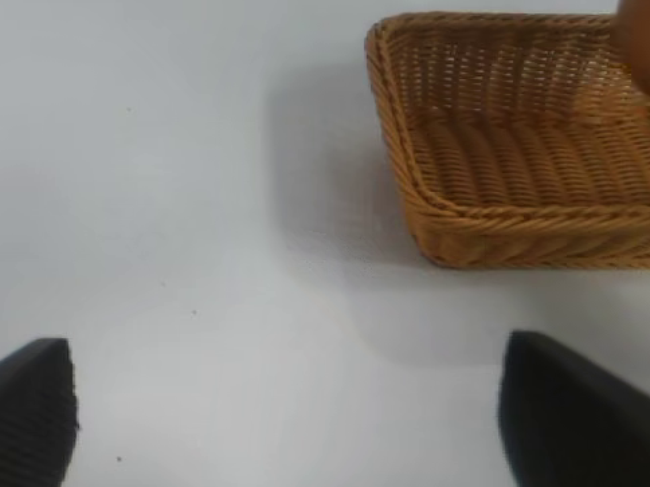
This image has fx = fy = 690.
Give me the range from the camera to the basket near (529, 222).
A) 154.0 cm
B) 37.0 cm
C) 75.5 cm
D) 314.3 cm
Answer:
B) 37.0 cm
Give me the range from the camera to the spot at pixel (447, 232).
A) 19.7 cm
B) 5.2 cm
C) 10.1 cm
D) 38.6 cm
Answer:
D) 38.6 cm
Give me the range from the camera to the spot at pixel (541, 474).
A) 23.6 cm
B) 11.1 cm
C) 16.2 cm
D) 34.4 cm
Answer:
B) 11.1 cm
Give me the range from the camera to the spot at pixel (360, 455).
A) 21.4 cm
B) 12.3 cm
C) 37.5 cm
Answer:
C) 37.5 cm
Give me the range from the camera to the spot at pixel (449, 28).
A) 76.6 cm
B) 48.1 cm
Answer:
B) 48.1 cm
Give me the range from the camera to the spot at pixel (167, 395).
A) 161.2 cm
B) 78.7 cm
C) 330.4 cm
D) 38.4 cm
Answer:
D) 38.4 cm
